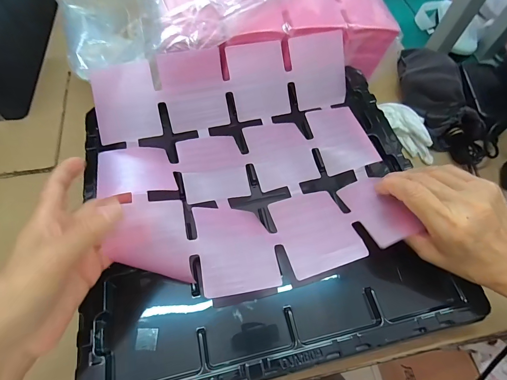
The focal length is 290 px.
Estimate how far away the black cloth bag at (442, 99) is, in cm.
45.8
